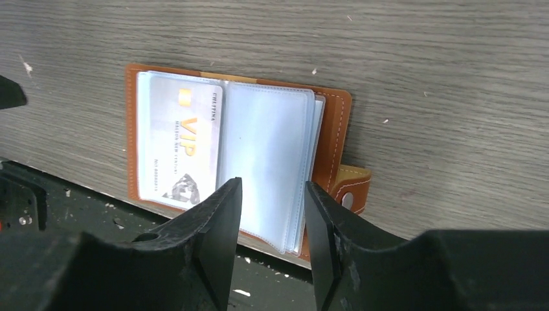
Input: Hit the pale credit card near (186,102) from its right side, as seen in the image: would it move toward the picture's middle?
a. yes b. no
Output: b. no
Input: Measuring the pale credit card near (186,102)'s sideways offset from the gripper along the camera's right-to-left axis, is it negative or positive?
a. positive b. negative
Output: a. positive
